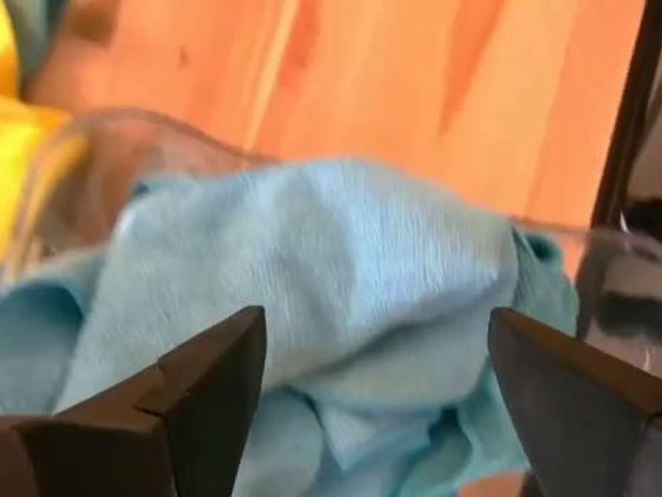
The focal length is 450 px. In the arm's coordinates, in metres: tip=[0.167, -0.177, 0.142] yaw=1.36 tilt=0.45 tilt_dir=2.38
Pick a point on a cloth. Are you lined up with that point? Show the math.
Cloth: at (381, 267)
Where the gripper would land: (341, 313)
Gap right in the picture ≈ 0.014 m
Gap up in the picture ≈ 0.015 m
Picture right, in the arm's axes = (cos(yaw), sin(yaw)) = (cos(1.36), sin(1.36)) = (0.209, 0.978)
Picture up, in the arm's axes = (-sin(yaw), cos(yaw)) = (-0.978, 0.209)
Move = gap right · picture right + gap up · picture up = 0.014 · (0.209, 0.978) + 0.015 · (-0.978, 0.209) = (-0.012, 0.017) m
New position = tip + move = (0.167, -0.177) + (-0.012, 0.017) = (0.155, -0.160) m
Distance to move = √((-0.012)² + 0.017²) = 0.021 m
Lined up (within 0.02 m)? 0.021 ≥ 0.02, so no
